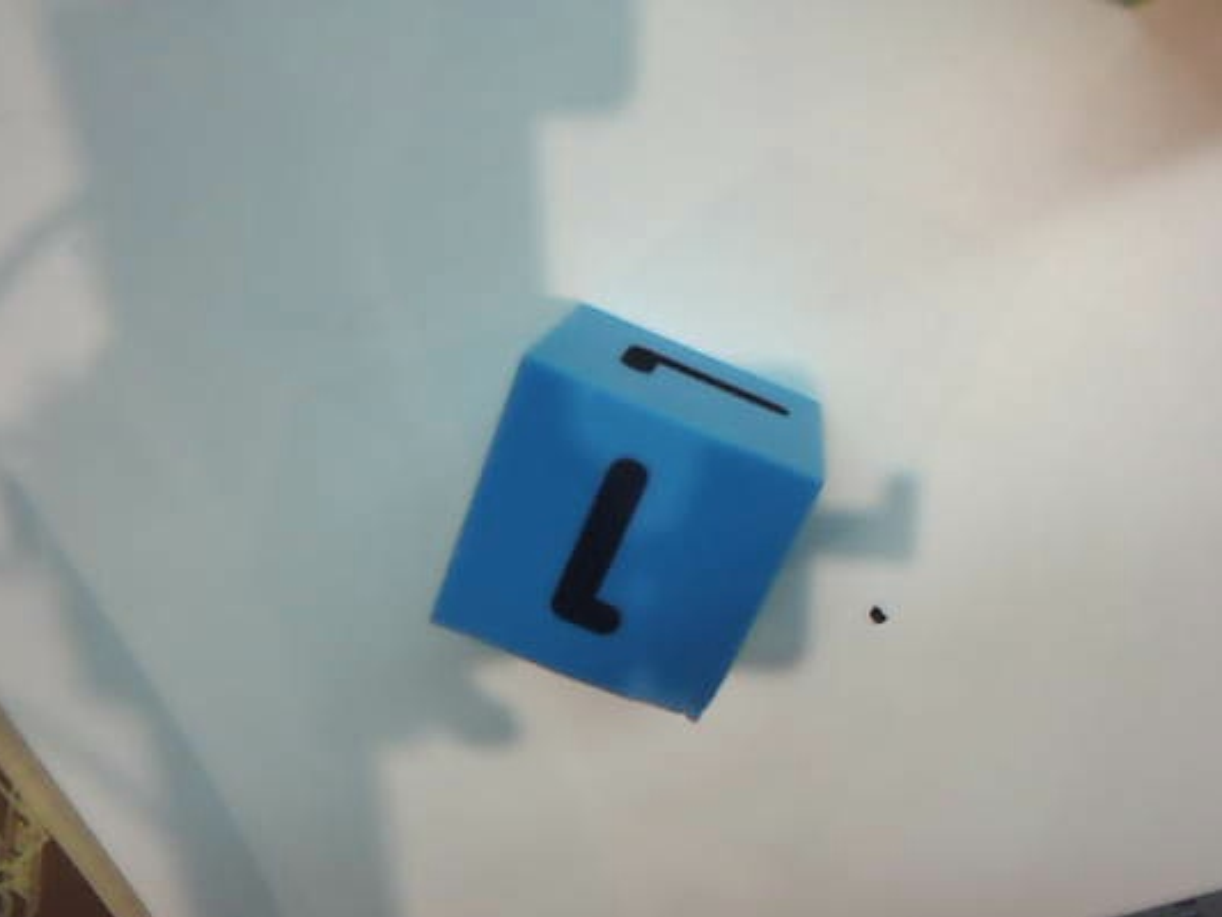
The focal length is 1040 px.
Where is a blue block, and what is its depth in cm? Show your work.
Location: (654, 475)
Edges: (489, 455), (776, 570)
Span in the image = sqrt((776 - 489)^2 + (570 - 455)^2) = 309 px
Real span ≈ 4.7 cm
Depth = focal length * real span / span in the image = 1040 * 4.7 / 309 = 15.8 cm
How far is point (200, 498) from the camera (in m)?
0.230
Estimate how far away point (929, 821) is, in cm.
24.1
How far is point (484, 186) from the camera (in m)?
0.198
